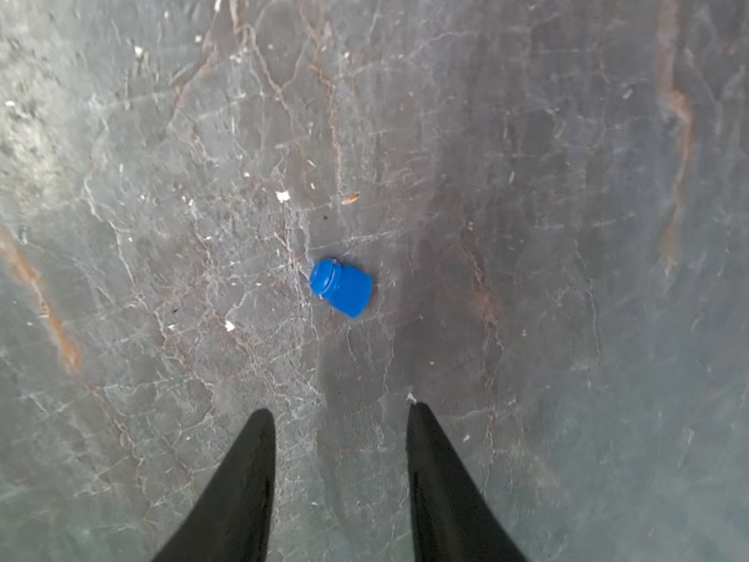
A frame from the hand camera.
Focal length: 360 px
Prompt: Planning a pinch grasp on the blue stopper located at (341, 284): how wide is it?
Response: 16 mm

